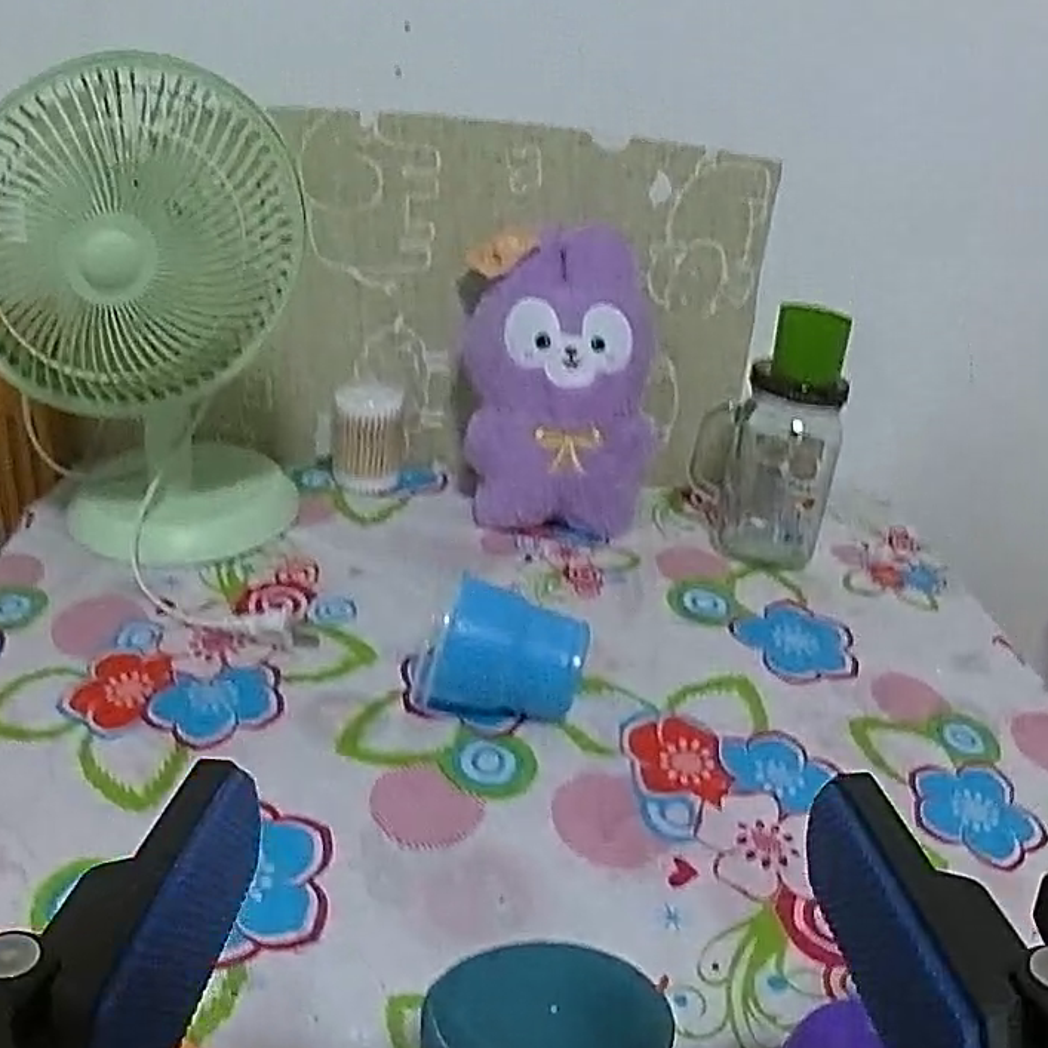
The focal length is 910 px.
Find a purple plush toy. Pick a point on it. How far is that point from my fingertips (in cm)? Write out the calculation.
Where the fingertips would meet: at (522, 771), depth ~ 13.1 cm
Purple plush toy: at (556, 405), depth ~ 62.8 cm
Forward = object depth - fingertip depth = 62.8 - 13.1 = 49.7 cm
Right of the fingertips ~ 2.2 cm
Down from the fingertips ~ -12.4 cm
Distance = sqrt(forward**2 + right**2 + down**2) = sqrt(49.7**2 + 2.2**2 + (-12.4)**2) = 51.3 cm
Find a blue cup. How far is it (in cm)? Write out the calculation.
Position in the image: (504, 649)
Edge pixels: (429, 641), (582, 677)
Size in pixels = sqrt((582 - 429)**2 + (677 - 641)**2) = 157 px
Physical size ~ 7.8 cm
Distance from the camera = focal length * physical size / size in pixels = 910 * 7.8 / 157 = 45.2 cm
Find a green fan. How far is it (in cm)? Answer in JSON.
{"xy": [126, 272], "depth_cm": 43.9}
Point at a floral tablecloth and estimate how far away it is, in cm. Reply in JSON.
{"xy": [519, 805], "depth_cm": 41.4}
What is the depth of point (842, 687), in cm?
52.4
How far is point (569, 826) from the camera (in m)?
0.407
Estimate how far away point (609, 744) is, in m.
0.461
